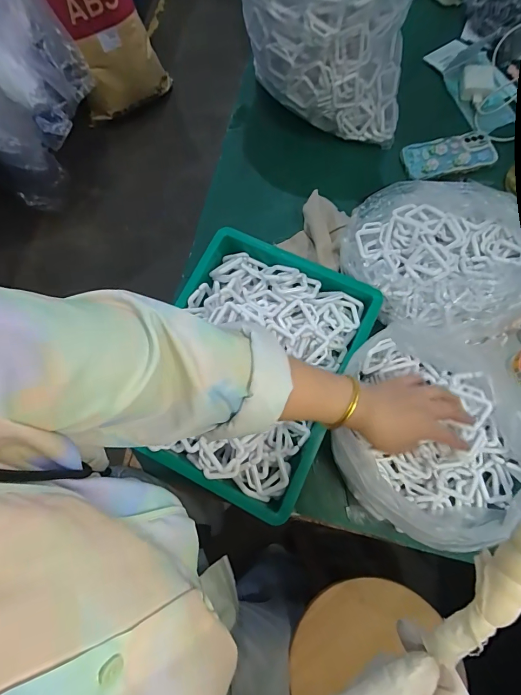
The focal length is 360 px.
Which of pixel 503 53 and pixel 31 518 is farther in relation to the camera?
pixel 503 53

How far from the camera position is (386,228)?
1.779 ft

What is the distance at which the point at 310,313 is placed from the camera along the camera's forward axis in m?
0.515

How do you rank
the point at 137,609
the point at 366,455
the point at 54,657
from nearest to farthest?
the point at 54,657 < the point at 137,609 < the point at 366,455

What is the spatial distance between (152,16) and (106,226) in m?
1.342

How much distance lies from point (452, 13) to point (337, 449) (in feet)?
3.270

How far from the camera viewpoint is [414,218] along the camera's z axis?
1.804 feet

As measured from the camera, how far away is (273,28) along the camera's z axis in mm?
555

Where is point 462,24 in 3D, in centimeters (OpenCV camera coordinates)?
(43.9, -70.3, 79.2)

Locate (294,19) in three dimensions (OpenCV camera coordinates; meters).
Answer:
(0.050, -0.479, 0.531)

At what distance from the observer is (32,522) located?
0.169 meters

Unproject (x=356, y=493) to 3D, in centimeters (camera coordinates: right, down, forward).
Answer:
(12.9, 19.5, 48.7)

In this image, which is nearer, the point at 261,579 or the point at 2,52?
the point at 261,579

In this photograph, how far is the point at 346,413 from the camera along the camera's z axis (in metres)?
0.360

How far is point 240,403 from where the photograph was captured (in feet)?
1.002

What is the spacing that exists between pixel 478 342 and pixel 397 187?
255 mm

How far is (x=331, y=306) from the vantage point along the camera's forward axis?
507 millimetres

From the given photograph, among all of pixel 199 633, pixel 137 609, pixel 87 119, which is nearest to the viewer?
pixel 137 609

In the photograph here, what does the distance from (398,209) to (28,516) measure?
1.867ft

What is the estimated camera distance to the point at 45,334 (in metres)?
0.198

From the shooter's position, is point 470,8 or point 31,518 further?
point 470,8

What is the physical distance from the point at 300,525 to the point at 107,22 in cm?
204.9

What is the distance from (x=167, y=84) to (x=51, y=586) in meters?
2.131
